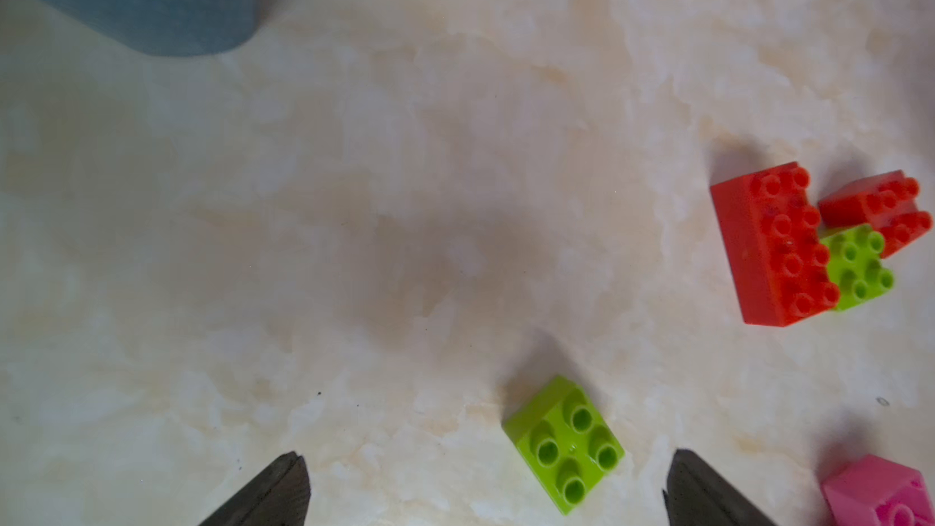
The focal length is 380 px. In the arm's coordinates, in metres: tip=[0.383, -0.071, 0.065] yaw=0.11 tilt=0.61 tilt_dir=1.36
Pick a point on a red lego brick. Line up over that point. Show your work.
Red lego brick: pixel (768, 221)
Where the gripper would land: (450, 417)
Offset right in the image: about 0.132 m
Offset up in the image: about 0.074 m
Image right, in the arm's axes = (cos(yaw), sin(yaw)) = (cos(0.11), sin(0.11)) = (0.994, 0.110)
Image up, in the arm's axes = (-sin(yaw), cos(yaw)) = (-0.110, 0.994)
Move = offset right * image right + offset up * image up = 0.132 * (0.994, 0.110) + 0.074 * (-0.110, 0.994) = (0.123, 0.088) m
New position = tip + move = (0.383, -0.071) + (0.123, 0.088) = (0.506, 0.017) m
Distance to move = sqrt(0.123^2 + 0.088^2) = 0.151 m
Lined up already (within 0.02 m)? 0.151 >= 0.02, so no
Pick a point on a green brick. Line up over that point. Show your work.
Green brick: pixel (569, 447)
Where the gripper would land: (450, 417)
Offset right in the image: about 0.040 m
Offset up in the image: about -0.006 m
Image right, in the arm's axes = (cos(yaw), sin(yaw)) = (cos(0.11), sin(0.11)) = (0.994, 0.110)
Image up, in the arm's axes = (-sin(yaw), cos(yaw)) = (-0.110, 0.994)
Move = offset right * image right + offset up * image up = 0.040 * (0.994, 0.110) + (-0.006) * (-0.110, 0.994) = (0.040, -0.002) m
New position = tip + move = (0.383, -0.071) + (0.040, -0.002) = (0.423, -0.073) m
Distance to move = sqrt(0.040^2 + (-0.002)^2) = 0.040 m
Lined up already (within 0.02 m)? 0.040 >= 0.02, so no
